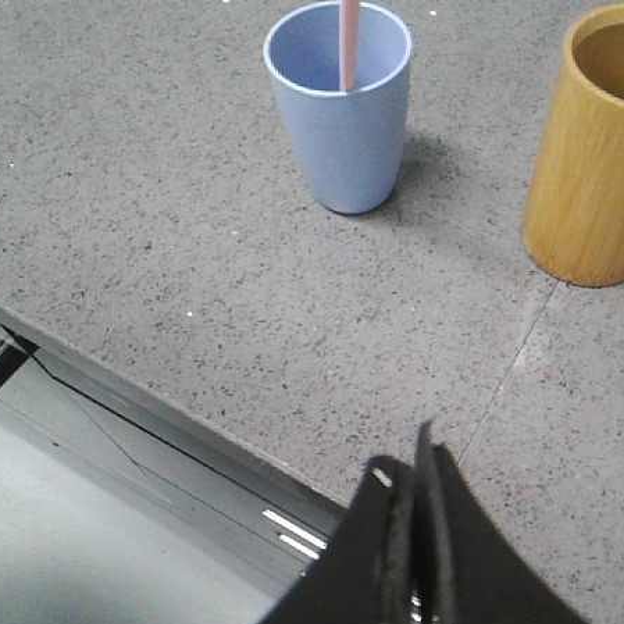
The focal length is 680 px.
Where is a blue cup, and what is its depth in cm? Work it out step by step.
Pixel: (345, 135)
Edge pixels: (278, 104), (406, 110)
Size in pixels = sqrt((406 - 278)**2 + (110 - 104)**2) = 128 px
Actual size ~ 6.8 cm
Depth = focal length * actual size / size in pixels = 680 * 6.8 / 128 = 36.1 cm
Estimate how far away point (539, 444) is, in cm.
35.4
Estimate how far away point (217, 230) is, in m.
0.431
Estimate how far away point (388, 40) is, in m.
0.379
